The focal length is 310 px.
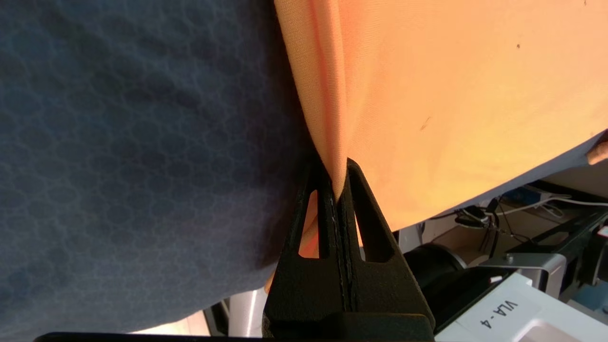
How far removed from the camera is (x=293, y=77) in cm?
9.6

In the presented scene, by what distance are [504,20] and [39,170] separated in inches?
7.61

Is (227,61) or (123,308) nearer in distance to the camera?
(227,61)

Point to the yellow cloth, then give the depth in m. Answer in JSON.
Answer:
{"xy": [451, 94], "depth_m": 0.147}

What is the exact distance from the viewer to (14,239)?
0.09 meters

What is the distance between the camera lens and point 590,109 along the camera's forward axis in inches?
9.61

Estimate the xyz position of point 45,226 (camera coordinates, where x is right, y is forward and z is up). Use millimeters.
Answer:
(-72, 87, -15)

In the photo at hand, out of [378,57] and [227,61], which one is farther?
[378,57]

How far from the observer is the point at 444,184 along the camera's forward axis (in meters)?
0.18

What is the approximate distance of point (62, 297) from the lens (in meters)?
0.10

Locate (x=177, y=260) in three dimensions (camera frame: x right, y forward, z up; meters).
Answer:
(-0.046, 0.115, -0.032)

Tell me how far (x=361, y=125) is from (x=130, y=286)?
0.11 meters

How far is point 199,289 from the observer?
134 millimetres

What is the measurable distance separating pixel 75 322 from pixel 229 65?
0.11m

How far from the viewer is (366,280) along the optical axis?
7.8cm

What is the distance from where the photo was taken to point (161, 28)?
0.08m

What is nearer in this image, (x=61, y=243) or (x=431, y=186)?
(x=61, y=243)

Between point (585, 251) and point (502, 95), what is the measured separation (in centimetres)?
51.3
